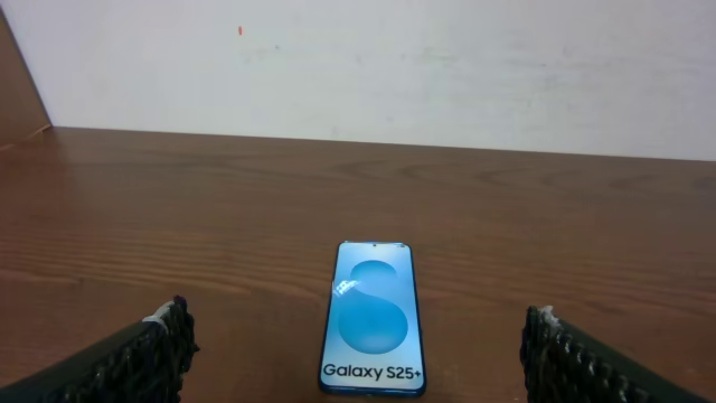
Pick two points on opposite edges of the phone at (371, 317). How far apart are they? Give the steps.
True span ≈ 7.4 cm
Opposite edges: (327, 317), (419, 319)
Span in pixels = √((419 - 327)² + (319 - 317)²) = 92 px
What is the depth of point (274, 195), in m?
0.462
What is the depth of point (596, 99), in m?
0.565
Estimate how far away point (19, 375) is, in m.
0.248
